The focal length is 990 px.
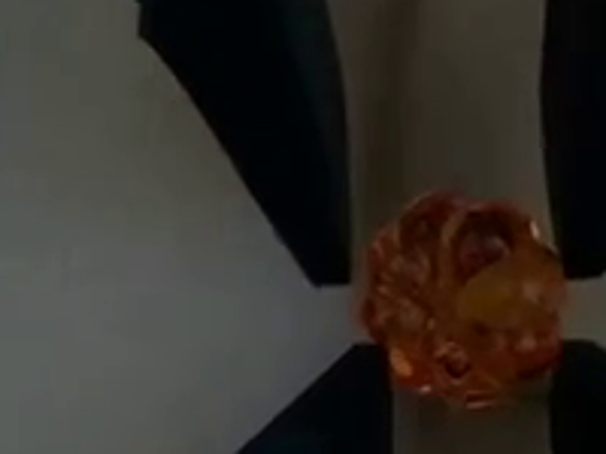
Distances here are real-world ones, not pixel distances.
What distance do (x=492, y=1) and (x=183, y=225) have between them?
0.155 feet

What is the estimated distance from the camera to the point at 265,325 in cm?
11.8

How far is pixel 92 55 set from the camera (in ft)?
0.42

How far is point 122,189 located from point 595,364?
61 millimetres

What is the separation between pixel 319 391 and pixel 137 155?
0.05 m

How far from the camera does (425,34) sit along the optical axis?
0.401 ft

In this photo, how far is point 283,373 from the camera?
116 millimetres

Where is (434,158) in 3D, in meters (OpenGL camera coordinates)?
(0.016, 0.008, -0.118)

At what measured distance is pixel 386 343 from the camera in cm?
10.3

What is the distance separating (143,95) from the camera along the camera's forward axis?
12.7cm

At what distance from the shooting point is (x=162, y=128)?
126 millimetres

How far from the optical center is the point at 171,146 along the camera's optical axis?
0.410 feet

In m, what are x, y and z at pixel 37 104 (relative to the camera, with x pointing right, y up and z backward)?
(-0.034, 0.016, -0.130)

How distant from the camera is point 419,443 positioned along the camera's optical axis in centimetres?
11.1

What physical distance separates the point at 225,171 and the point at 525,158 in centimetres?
3.7

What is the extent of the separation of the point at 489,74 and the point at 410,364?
0.04 meters

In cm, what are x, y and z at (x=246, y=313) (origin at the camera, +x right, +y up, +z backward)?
(-0.6, -1.0, -11.9)

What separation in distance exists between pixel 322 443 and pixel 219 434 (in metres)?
0.04
